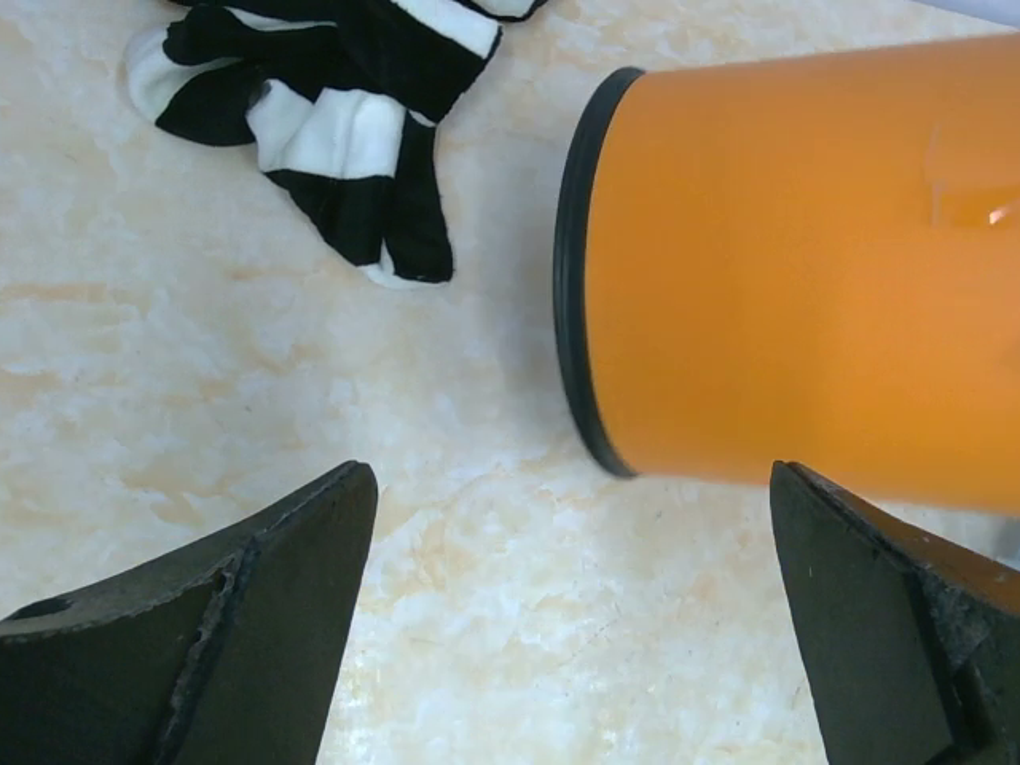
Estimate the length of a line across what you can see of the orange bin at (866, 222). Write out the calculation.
Actual size ≈ 19.0 cm
Opposite edges: (894, 48), (894, 499)
Size in the image = 499 - 48 = 451 px
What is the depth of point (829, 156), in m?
0.268
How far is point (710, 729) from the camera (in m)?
0.481
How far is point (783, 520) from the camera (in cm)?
14.1
